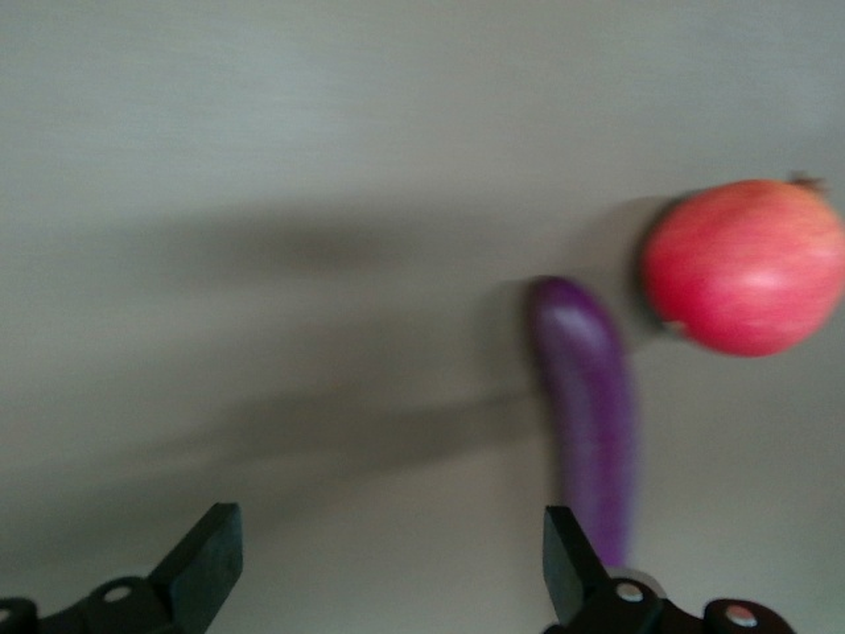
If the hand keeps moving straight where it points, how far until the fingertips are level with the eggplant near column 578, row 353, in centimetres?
6.8
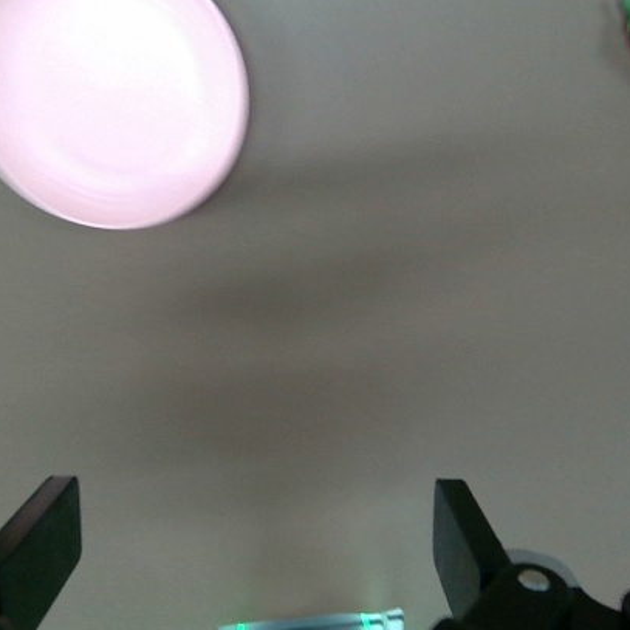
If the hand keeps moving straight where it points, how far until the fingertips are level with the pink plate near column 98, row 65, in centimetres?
28.1
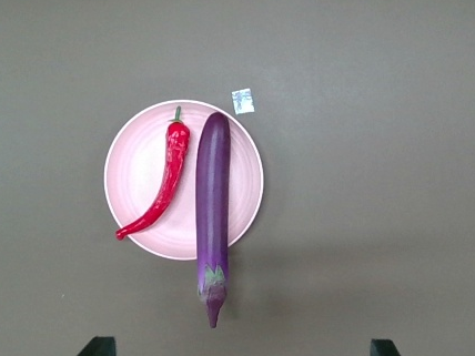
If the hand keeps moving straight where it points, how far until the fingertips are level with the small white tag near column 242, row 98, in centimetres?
39.8
